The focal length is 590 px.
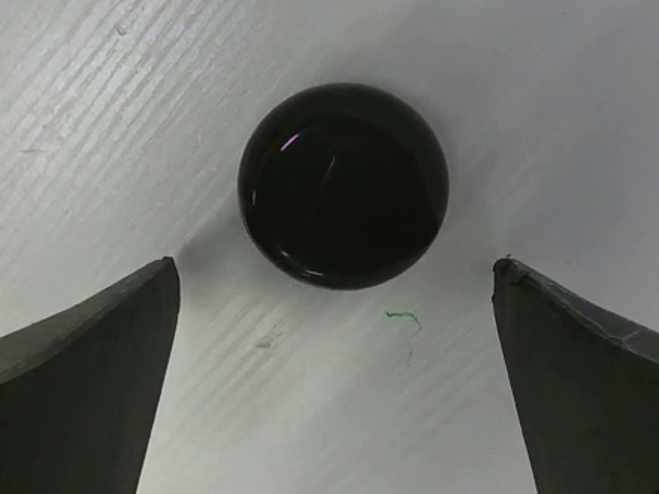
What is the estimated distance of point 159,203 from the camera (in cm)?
15.1

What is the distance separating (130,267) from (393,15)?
0.308ft

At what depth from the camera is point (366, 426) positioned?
172 mm

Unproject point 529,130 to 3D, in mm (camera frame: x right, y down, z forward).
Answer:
(49, -29, 141)

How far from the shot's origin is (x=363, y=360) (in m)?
0.164

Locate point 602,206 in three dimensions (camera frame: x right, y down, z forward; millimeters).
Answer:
(70, -10, 147)

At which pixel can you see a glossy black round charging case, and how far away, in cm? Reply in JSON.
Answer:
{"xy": [342, 188], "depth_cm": 13.2}

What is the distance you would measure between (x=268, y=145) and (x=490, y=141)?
2.17 inches

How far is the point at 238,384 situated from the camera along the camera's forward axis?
16.8cm

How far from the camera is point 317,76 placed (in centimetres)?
13.8

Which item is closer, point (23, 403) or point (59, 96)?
point (23, 403)

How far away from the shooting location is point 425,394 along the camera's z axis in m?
0.167

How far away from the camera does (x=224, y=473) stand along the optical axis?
17.9 cm

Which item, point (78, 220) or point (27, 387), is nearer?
point (27, 387)

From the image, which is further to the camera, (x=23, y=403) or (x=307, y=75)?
(x=307, y=75)

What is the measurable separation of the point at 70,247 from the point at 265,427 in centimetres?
7.4

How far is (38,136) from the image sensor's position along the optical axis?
0.146m

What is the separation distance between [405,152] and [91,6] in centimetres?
8.2
